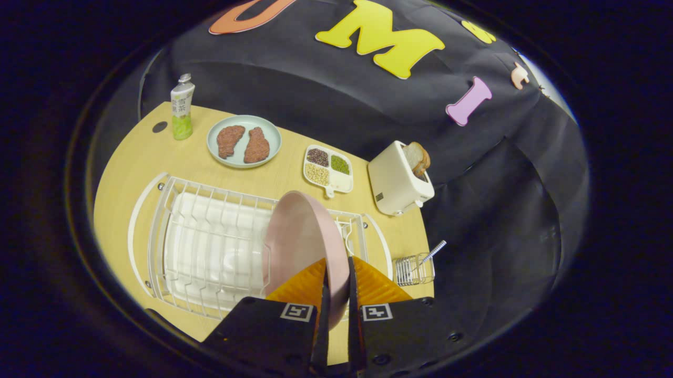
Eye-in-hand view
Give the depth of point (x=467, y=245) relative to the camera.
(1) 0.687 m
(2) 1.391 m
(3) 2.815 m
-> 1
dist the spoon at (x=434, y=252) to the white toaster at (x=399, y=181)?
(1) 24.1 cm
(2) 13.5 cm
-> 1
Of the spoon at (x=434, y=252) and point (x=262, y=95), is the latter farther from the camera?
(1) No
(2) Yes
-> 2
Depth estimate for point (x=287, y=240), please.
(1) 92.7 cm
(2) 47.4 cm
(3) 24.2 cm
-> 3
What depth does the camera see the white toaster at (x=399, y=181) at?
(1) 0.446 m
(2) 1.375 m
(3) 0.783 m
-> 1
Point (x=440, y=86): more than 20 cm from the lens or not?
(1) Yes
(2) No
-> 1
